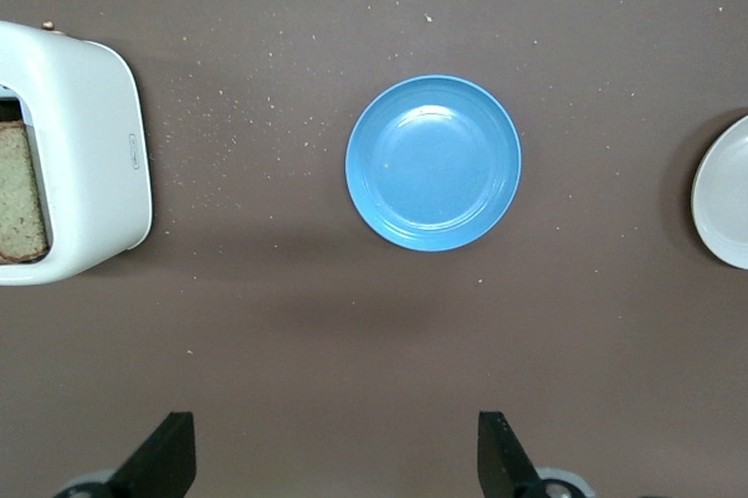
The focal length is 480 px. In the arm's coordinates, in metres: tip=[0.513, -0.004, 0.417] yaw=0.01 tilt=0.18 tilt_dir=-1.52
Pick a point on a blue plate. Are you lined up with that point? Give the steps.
Blue plate: pixel (434, 150)
Spot straight below the gripper: (356, 202)
Offset right in the image ≈ 0.091 m
Offset up in the image ≈ 0.056 m
Image right, in the arm's axes = (cos(yaw), sin(yaw)) = (cos(0.01), sin(0.01)) = (1.000, 0.010)
Image up, in the arm's axes = (-sin(yaw), cos(yaw)) = (-0.010, 1.000)
Move = offset right × image right + offset up × image up = 0.091 × (1.000, 0.010) + 0.056 × (-0.010, 1.000) = (0.090, 0.057) m
Target = tip + move = (0.513, -0.004) + (0.090, 0.057) = (0.603, 0.053) m
Length of the move = √(0.090² + 0.057²) = 0.107 m
Lined up (within 0.02 m)? 0.107 ≥ 0.02, so no
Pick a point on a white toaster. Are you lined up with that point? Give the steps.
White toaster: pixel (72, 86)
Spot straight below the gripper: (356, 202)
Offset right in the image ≈ -0.240 m
Offset up in the image ≈ 0.128 m
Image right, in the arm's axes = (cos(yaw), sin(yaw)) = (cos(0.01), sin(0.01)) = (1.000, 0.010)
Image up, in the arm's axes = (-sin(yaw), cos(yaw)) = (-0.010, 1.000)
Move = offset right × image right + offset up × image up = -0.240 × (1.000, 0.010) + 0.128 × (-0.010, 1.000) = (-0.241, 0.126) m
Target = tip + move = (0.513, -0.004) + (-0.241, 0.126) = (0.272, 0.122) m
Length of the move = √((-0.241)² + 0.126²) = 0.272 m
Lined up (within 0.02 m)? 0.272 ≥ 0.02, so no
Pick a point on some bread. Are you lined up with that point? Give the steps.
Bread: pixel (6, 234)
Spot straight below the gripper: (356, 202)
Offset right in the image ≈ -0.267 m
Offset up in the image ≈ 0.017 m (measured parallel to the ground, though from here the point appears below the landing spot)
Image right, in the arm's axes = (cos(yaw), sin(yaw)) = (cos(0.01), sin(0.01)) = (1.000, 0.010)
Image up, in the arm's axes = (-sin(yaw), cos(yaw)) = (-0.010, 1.000)
Move = offset right × image right + offset up × image up = -0.267 × (1.000, 0.010) + 0.017 × (-0.010, 1.000) = (-0.267, 0.014) m
Target = tip + move = (0.513, -0.004) + (-0.267, 0.014) = (0.246, 0.010) m
Length of the move = √((-0.267)² + 0.014²) = 0.267 m
Lined up (within 0.02 m)? 0.267 ≥ 0.02, so no
